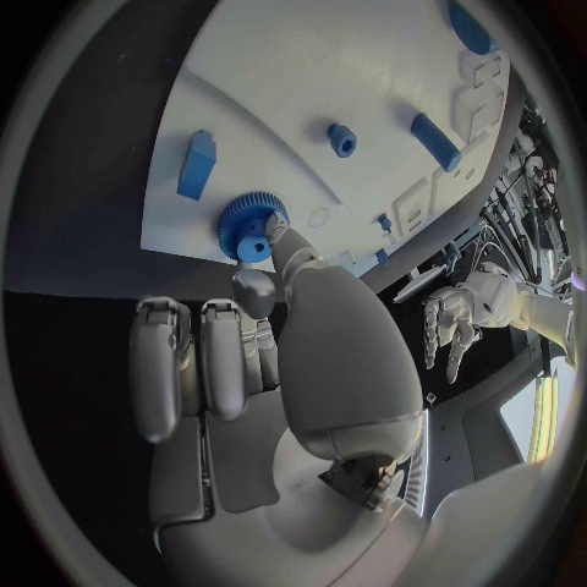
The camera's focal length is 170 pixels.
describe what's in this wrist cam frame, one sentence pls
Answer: A grey robotic hand has its thumb and a finger on a blue gear at a white board with other blue parts on it, and a second robotic hand is visible off to the right.
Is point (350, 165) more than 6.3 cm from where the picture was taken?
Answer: Yes
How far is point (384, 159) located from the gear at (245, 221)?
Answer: Approx. 12 cm
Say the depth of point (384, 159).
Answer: Approx. 10 cm
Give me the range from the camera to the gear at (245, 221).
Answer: Approx. 12 cm
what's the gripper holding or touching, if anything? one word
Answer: gear
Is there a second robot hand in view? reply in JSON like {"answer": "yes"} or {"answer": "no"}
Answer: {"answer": "yes"}
